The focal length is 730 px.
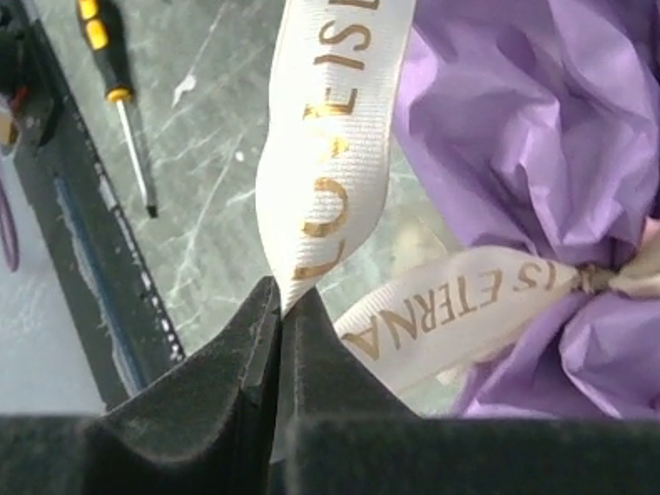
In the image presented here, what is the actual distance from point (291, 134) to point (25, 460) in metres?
0.093

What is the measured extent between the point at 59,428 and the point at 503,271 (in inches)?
6.07

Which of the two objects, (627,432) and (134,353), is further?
(134,353)

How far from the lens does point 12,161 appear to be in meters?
0.728

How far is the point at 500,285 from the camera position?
0.177m

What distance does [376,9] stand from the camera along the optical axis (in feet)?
0.405

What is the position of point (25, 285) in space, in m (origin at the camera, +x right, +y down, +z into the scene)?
(-0.299, 0.036, 0.705)

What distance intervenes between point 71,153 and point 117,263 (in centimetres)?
12.8

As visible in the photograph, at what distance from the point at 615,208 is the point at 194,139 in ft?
1.167

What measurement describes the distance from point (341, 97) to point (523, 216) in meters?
0.093

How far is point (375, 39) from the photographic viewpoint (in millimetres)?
123

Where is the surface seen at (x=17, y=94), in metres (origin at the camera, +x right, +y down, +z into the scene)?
(-0.305, -0.149, 0.690)

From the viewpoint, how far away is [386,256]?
348 millimetres

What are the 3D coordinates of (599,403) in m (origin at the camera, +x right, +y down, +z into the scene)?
(0.071, 0.041, 0.196)

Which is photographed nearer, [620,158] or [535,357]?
[620,158]

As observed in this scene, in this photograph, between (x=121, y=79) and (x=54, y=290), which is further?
(x=54, y=290)

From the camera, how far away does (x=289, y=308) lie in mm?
122

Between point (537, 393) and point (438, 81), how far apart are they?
93mm

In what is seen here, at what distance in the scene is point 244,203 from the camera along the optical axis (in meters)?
0.448

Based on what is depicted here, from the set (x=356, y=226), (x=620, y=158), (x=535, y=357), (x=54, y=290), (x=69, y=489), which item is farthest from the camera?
(x=54, y=290)

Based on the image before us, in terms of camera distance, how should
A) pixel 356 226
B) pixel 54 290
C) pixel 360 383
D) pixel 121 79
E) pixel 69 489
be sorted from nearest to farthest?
pixel 69 489
pixel 360 383
pixel 356 226
pixel 121 79
pixel 54 290

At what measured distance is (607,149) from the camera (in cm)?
18.1

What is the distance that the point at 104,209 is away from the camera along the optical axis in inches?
22.98
